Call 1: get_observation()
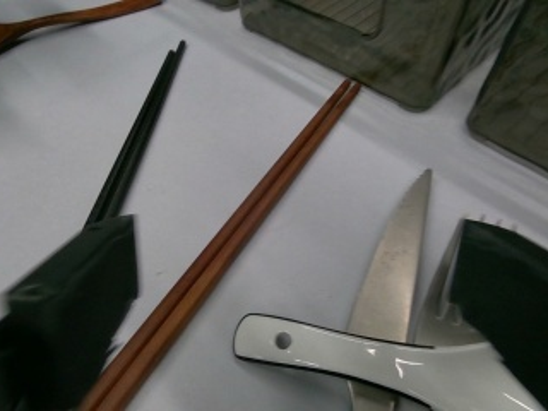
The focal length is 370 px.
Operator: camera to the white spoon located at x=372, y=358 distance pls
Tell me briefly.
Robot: I'd estimate 12.1 centimeters.
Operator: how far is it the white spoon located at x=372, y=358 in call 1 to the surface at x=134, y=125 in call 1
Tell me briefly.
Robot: Around 17.3 centimeters, point to point.
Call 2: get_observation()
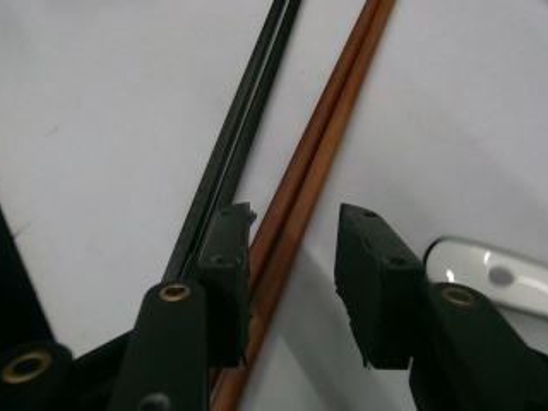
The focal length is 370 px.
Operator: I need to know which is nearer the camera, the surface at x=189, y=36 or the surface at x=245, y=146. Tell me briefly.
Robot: The surface at x=245, y=146, by the look of it.
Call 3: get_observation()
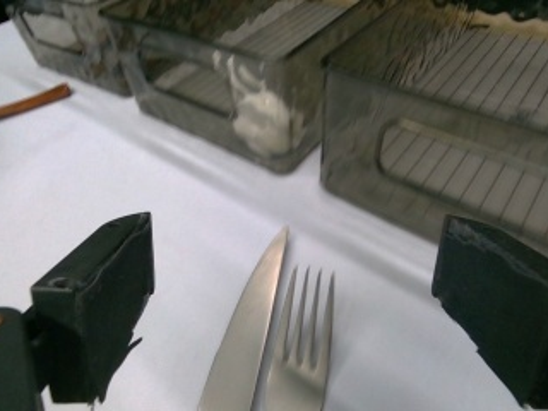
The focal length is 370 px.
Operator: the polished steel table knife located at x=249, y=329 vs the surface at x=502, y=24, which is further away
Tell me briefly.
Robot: My answer is the surface at x=502, y=24.
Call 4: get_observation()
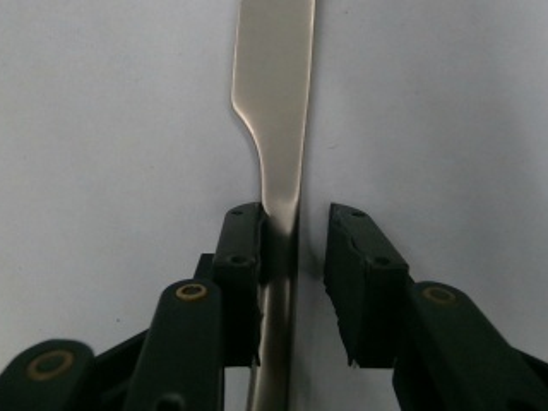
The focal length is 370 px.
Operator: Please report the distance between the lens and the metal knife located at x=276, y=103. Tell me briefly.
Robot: 10.3 centimeters, roughly.
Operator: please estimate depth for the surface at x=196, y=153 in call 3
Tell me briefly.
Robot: Roughly 25.4 centimeters from the viewpoint.
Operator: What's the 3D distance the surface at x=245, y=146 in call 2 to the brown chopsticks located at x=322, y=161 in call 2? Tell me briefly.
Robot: ~2.9 centimeters
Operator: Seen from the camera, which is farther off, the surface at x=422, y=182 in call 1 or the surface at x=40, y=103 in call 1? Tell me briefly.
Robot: The surface at x=40, y=103 in call 1, I'd say.
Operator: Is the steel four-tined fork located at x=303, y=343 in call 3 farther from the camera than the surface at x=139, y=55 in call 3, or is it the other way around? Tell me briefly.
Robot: I think the surface at x=139, y=55 in call 3.
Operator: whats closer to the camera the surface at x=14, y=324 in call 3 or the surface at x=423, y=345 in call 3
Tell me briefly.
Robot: The surface at x=14, y=324 in call 3 is closest.
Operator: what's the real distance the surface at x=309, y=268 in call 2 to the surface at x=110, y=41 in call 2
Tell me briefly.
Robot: 13.9 centimeters or so.
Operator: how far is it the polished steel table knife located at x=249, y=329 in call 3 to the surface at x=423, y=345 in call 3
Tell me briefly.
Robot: Roughly 7.4 centimeters.
